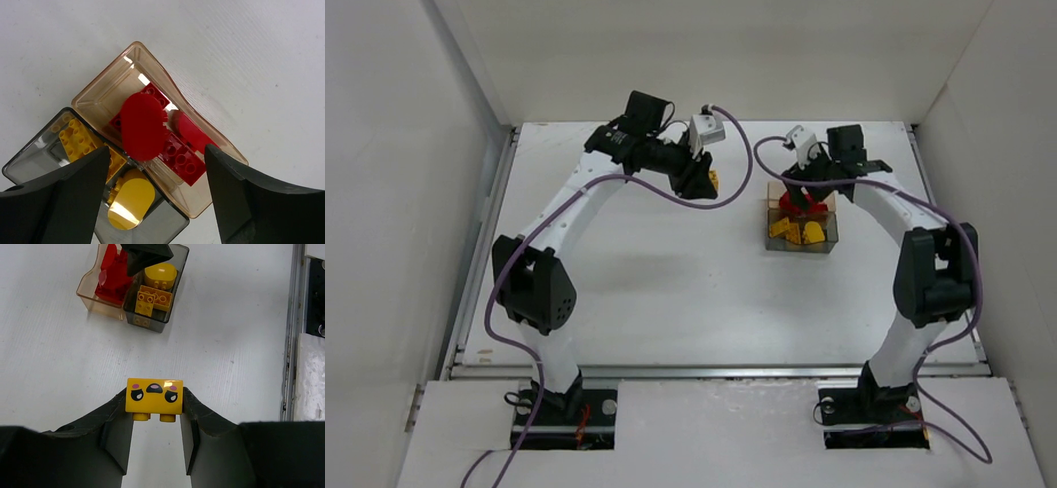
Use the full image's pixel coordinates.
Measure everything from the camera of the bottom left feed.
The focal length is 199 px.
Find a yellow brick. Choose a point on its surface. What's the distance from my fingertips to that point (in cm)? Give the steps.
Where the fingertips would meet: pixel (156, 390), depth ≈ 14.9 cm
Yellow brick: pixel (155, 395), depth ≈ 11.2 cm
Forward = object depth - fingertip depth = 11.2 - 14.9 = -3.7 cm
Right of the fingertips ≈ 0.1 cm
Down from the fingertips ≈ -0.1 cm
Distance = sqrt(forward^2 + right^2 + down^2) = sqrt((-3.7)^2 + 0.1^2 + (-0.1)^2) = 3.7 cm
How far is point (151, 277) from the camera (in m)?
0.382
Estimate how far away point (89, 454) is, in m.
0.061
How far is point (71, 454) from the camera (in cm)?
5.1
